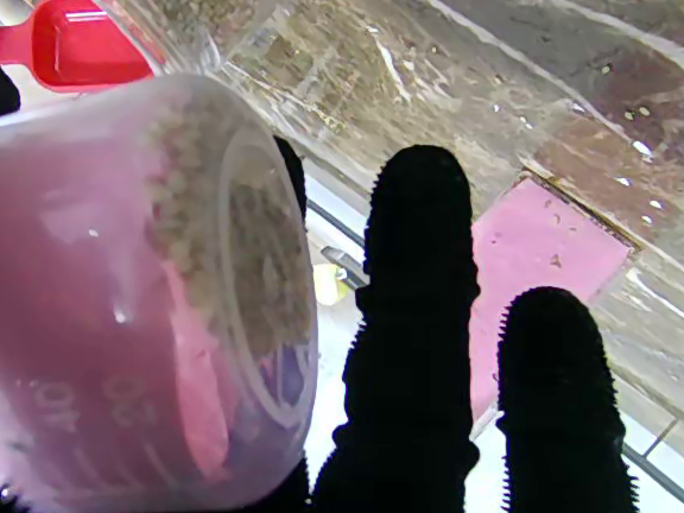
Which is farther out, pixel (442, 335) or the pink measuring cup at (125, 297)?
(a) pixel (442, 335)
(b) the pink measuring cup at (125, 297)
Answer: (a)
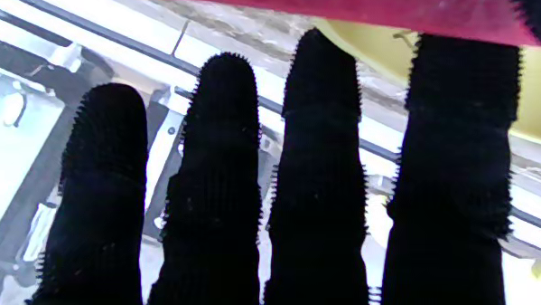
Which is farther out, pixel (49, 188) or pixel (496, 129)?
(a) pixel (496, 129)
(b) pixel (49, 188)
Answer: (b)
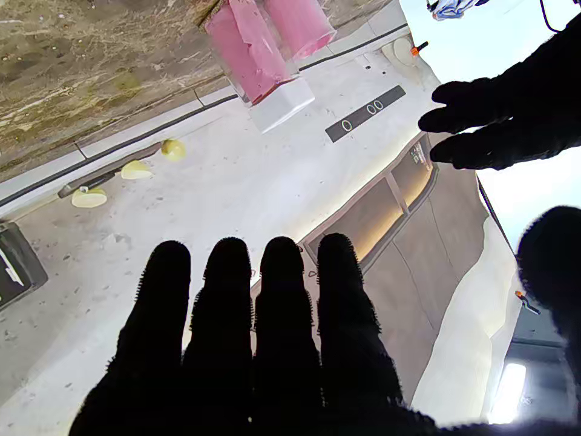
Which is farther out, the cup at (301, 24) or pixel (192, 122)?
(a) pixel (192, 122)
(b) the cup at (301, 24)
Answer: (a)
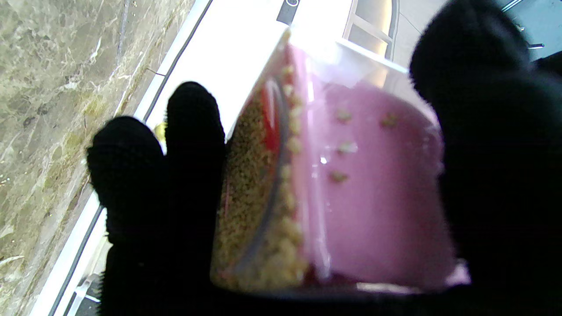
Which is farther out, pixel (236, 27) or pixel (88, 231)?
(a) pixel (236, 27)
(b) pixel (88, 231)
Answer: (a)
